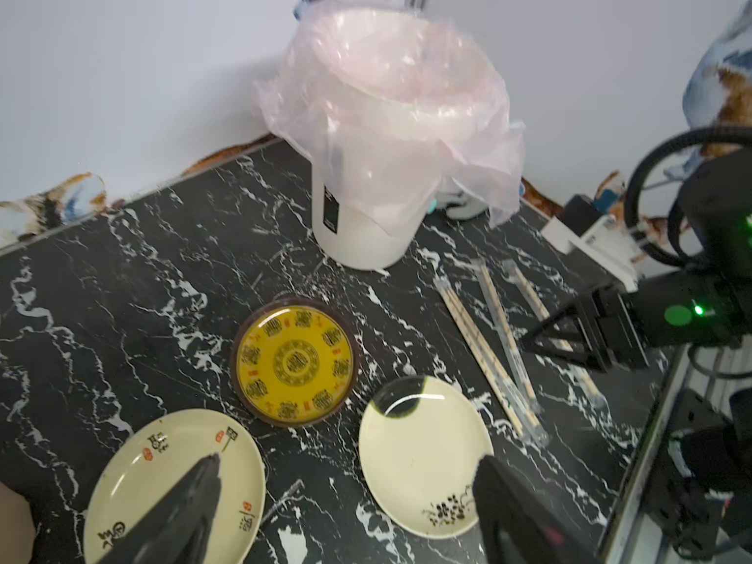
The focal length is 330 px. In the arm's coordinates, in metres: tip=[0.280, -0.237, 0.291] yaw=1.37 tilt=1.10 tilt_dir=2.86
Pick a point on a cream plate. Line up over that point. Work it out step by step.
Cream plate: pixel (424, 443)
Spot straight below the gripper: (305, 522)
Error right in the picture ≈ 0.126 m
Error up in the picture ≈ 0.068 m
Picture right, in the arm's axes = (cos(yaw), sin(yaw)) = (cos(1.37), sin(1.37)) = (0.199, 0.980)
Picture up, in the arm's axes = (-sin(yaw), cos(yaw)) = (-0.980, 0.199)
Move = error right · picture right + error up · picture up = 0.126 · (0.199, 0.980) + 0.068 · (-0.980, 0.199) = (-0.042, 0.137) m
Target = tip + move = (0.280, -0.237) + (-0.042, 0.137) = (0.238, -0.100) m
Distance to move = √((-0.042)² + 0.137²) = 0.143 m
Lined up already (within 0.02 m)? 0.143 ≥ 0.02, so no
